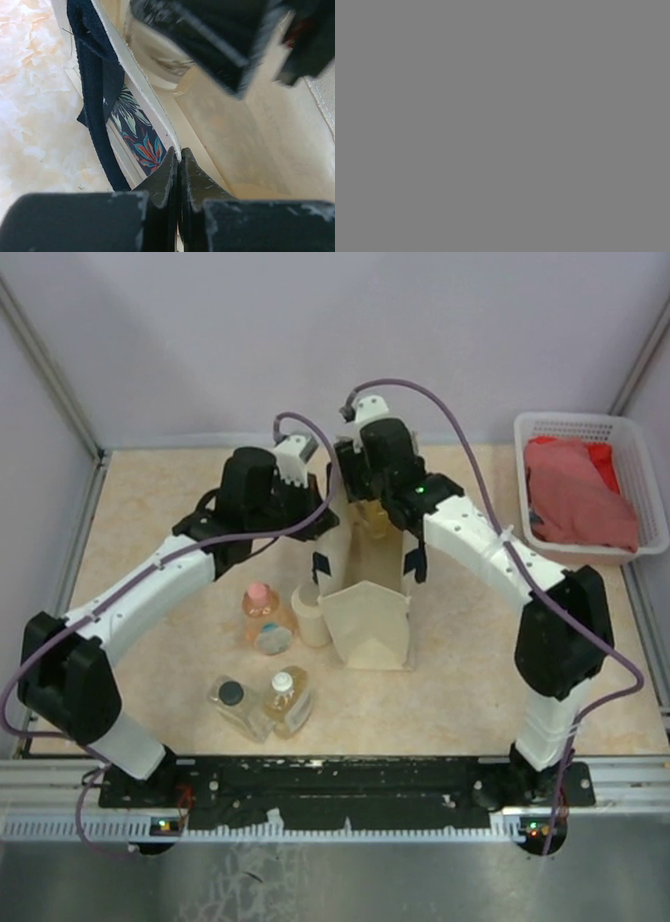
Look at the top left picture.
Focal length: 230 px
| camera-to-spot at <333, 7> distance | 0.064m |
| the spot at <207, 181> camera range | 0.091m |
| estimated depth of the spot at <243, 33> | 0.085m |
